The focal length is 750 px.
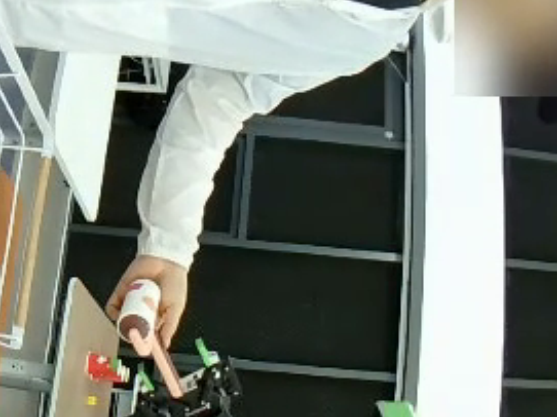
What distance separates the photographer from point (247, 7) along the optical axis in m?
0.833

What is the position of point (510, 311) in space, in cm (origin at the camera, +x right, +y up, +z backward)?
(103.7, -44.4, -318.4)

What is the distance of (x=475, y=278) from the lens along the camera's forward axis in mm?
3185

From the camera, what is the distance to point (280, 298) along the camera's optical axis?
316.9cm

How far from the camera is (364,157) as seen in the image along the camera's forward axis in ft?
11.076

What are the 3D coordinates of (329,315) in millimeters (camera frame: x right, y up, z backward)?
(226, -455, -3175)

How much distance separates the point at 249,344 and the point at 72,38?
92.81 inches

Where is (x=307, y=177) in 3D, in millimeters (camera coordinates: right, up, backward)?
(130, 136, -3317)

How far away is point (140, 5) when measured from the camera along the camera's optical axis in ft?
2.700

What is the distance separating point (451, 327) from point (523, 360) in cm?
37.7

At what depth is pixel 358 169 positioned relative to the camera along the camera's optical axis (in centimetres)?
335.6

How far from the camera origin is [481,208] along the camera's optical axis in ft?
10.776

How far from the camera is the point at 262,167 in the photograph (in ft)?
10.842

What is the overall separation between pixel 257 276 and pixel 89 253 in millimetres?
734

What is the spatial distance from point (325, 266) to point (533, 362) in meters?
1.027

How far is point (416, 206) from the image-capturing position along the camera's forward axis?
10.721 feet
